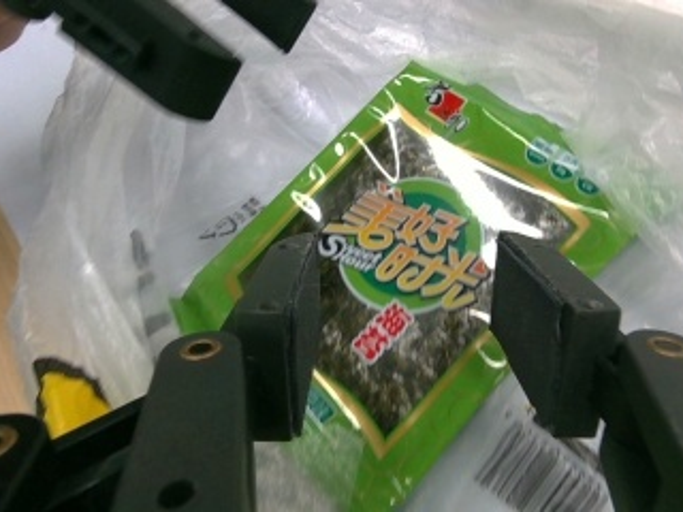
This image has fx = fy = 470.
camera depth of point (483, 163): 15.8 centimetres
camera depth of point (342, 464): 13.5 centimetres
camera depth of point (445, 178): 16.2 centimetres
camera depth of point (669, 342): 6.4 centimetres
